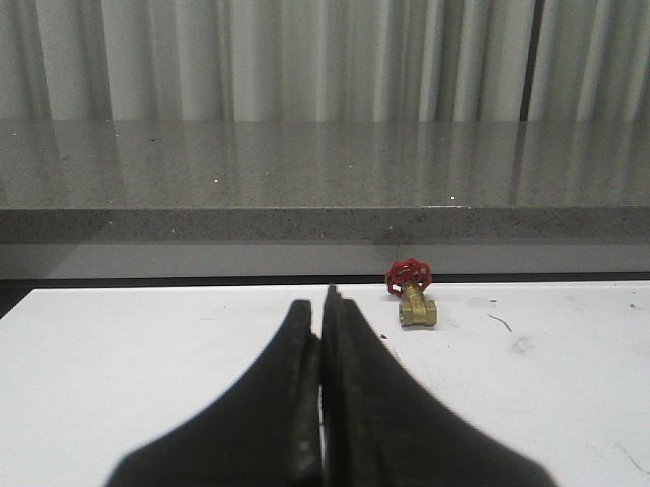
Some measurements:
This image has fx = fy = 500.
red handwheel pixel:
<408, 271>
